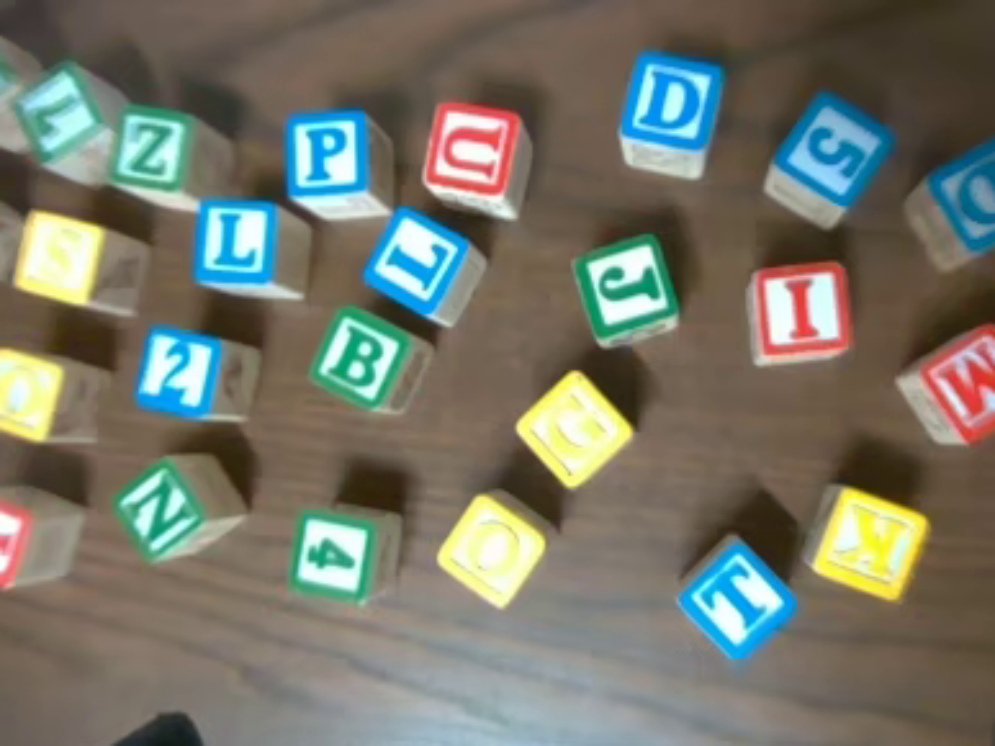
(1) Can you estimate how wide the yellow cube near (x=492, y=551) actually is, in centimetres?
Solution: roughly 3.0 centimetres
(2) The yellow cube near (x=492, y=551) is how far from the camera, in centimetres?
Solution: Estimated at 29.3 centimetres.
